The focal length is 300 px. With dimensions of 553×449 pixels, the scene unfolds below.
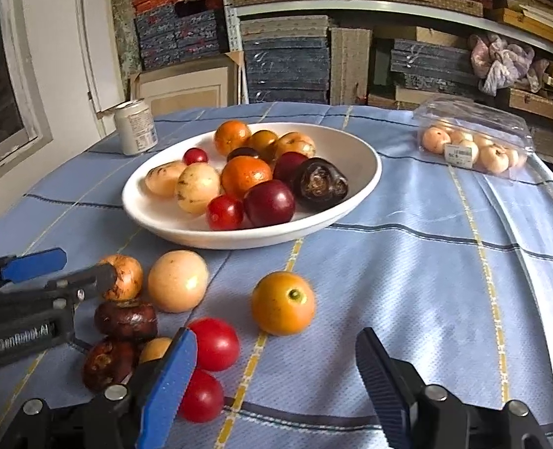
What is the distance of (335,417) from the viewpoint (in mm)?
126

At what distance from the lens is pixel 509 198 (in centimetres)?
27.9

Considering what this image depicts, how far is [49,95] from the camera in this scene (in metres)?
1.017

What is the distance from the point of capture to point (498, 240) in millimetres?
222

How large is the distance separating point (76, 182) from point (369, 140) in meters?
0.460

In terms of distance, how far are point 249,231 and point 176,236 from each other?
0.055 m

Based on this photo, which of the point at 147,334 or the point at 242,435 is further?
the point at 147,334

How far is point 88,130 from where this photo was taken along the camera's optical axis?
1.280m

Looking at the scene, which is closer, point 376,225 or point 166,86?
point 376,225

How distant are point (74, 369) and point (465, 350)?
0.255m

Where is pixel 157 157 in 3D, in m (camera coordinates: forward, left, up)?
(0.342, 0.143, 0.083)

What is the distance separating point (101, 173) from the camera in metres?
0.422

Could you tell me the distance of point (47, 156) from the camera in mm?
1085

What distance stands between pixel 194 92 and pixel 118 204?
116.9 cm

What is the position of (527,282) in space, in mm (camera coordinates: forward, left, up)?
(178, -203, -39)

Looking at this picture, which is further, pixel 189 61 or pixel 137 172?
pixel 189 61

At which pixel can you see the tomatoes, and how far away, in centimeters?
(213, 344), 14.6 centimeters

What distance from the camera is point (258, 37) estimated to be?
3.927 feet
